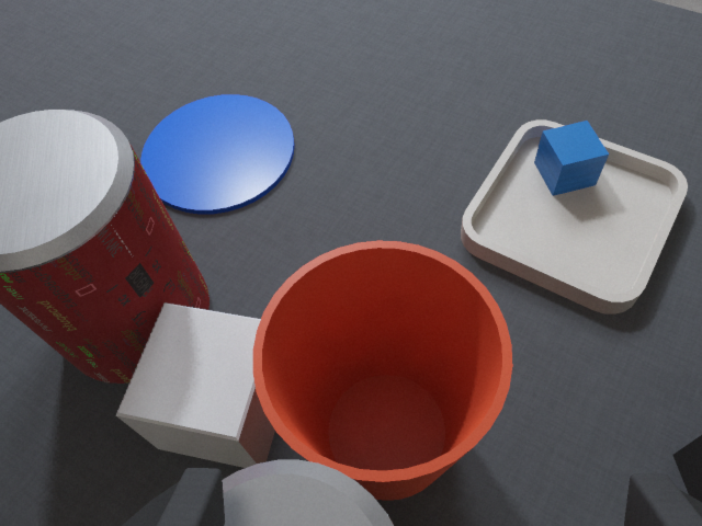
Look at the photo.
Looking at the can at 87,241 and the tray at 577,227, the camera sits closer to the can.
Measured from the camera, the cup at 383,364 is 10.6 inches away.
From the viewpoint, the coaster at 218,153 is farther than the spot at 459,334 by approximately 5.3 inches.
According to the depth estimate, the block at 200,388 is 9.1 inches from the camera.
